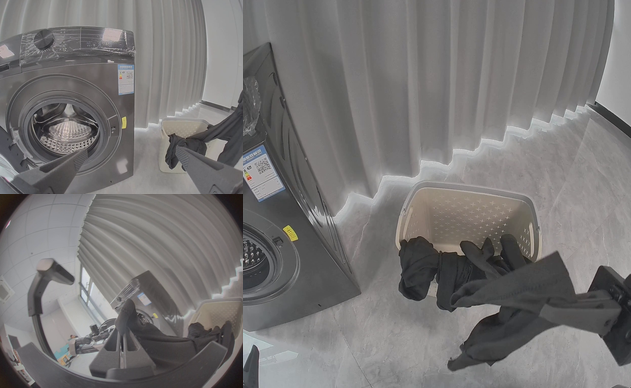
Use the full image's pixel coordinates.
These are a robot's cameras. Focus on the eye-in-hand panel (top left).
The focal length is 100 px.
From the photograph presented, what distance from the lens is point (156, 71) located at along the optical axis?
3.250 ft

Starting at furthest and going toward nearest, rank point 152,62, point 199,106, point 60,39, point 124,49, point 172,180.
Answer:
point 199,106
point 152,62
point 172,180
point 124,49
point 60,39

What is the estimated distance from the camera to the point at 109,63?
0.304 meters

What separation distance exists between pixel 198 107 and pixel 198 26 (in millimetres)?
1622

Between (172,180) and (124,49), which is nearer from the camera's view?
(124,49)

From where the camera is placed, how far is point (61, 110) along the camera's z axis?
1.764 ft

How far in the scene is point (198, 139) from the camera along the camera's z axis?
1.353ft

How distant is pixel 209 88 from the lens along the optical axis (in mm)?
1666

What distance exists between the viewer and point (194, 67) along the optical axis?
51.86 inches

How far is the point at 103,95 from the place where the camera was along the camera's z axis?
12.86 inches

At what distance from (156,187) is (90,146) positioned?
508mm

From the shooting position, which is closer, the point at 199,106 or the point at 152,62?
the point at 152,62

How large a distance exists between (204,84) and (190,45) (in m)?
1.159

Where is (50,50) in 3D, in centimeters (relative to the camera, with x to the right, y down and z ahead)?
(-19.9, -13.0, 21.8)

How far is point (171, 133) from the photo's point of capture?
0.674 m

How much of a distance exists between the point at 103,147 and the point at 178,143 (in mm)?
364

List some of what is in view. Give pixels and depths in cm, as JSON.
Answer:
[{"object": "drum", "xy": [68, 133], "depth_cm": 54.8}]

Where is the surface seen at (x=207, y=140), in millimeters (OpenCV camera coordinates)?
(470, 235, 366)
